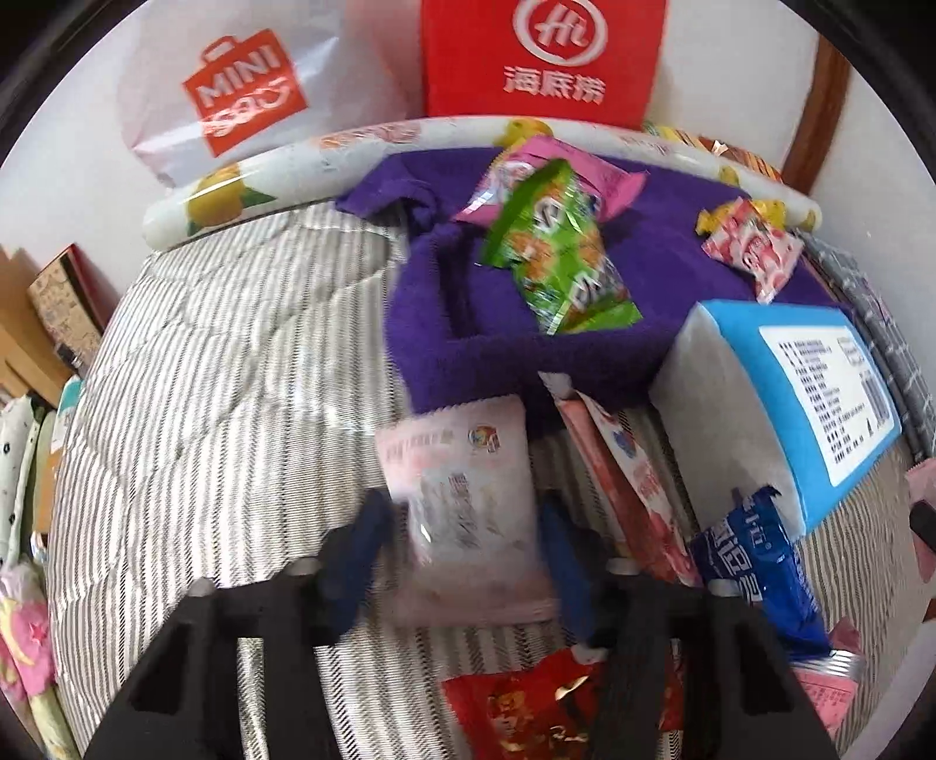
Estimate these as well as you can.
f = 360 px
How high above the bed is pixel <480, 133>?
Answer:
~4.9 centimetres
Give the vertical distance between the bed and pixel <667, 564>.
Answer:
~3.1 centimetres
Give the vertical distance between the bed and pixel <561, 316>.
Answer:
~2.8 centimetres
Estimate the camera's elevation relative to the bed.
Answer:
~12.5 centimetres
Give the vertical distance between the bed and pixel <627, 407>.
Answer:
~0.0 centimetres
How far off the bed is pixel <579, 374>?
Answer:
~2.8 centimetres
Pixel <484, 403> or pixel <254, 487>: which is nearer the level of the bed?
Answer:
Pixel <254, 487>
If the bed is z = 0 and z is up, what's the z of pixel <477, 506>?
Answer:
~2.0 centimetres
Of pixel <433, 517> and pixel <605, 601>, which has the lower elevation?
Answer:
Pixel <433, 517>
